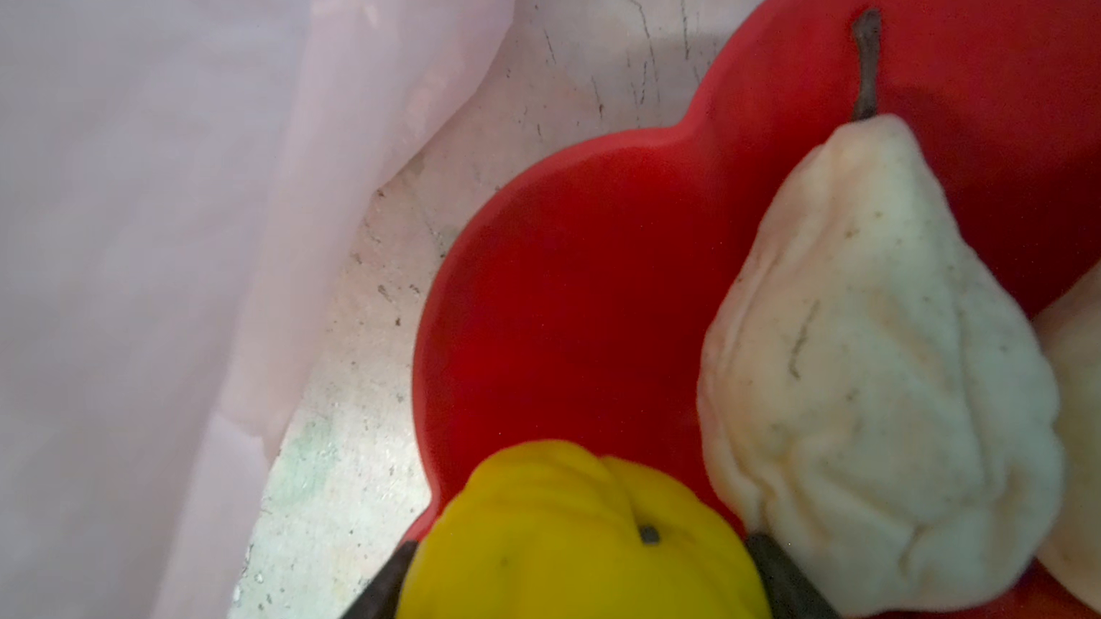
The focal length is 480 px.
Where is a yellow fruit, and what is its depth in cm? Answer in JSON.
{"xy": [571, 611], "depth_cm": 6.5}
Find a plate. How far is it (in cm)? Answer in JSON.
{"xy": [548, 297], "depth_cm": 11.2}
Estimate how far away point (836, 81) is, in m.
0.097
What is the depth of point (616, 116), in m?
0.146
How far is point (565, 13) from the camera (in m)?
0.146
